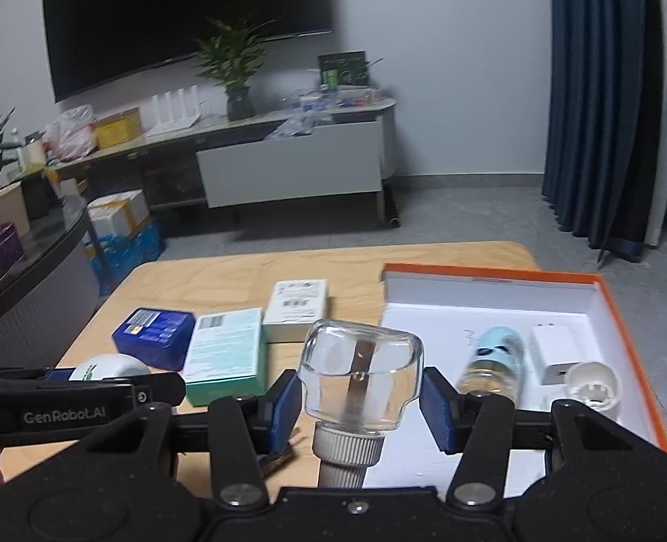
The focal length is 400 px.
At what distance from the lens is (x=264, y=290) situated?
19.32 inches

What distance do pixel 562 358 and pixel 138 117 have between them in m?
1.86

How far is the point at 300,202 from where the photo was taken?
1.78m

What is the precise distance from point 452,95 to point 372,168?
2.020ft

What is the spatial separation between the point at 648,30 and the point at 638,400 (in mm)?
1182

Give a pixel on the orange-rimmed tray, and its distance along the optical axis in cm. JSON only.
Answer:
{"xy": [614, 316], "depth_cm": 29.9}

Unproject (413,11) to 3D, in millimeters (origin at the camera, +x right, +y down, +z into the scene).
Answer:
(306, -1055, 1354)

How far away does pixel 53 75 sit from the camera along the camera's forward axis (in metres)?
1.45

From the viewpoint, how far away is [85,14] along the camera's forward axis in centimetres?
129.2

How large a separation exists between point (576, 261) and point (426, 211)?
635 millimetres

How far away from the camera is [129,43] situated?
1.38m

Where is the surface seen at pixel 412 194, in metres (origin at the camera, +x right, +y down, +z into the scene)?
(0.351, -0.341, 1.745)

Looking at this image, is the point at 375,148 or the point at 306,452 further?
the point at 375,148

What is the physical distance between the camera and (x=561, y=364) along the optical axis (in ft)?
0.94

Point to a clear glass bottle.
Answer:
[361, 373]

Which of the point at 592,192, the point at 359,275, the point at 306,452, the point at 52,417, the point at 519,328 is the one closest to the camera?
the point at 52,417

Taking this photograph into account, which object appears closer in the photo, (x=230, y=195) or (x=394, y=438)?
(x=394, y=438)

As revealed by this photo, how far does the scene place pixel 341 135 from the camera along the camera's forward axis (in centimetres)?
121.0

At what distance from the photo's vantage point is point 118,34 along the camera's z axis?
1.36 m
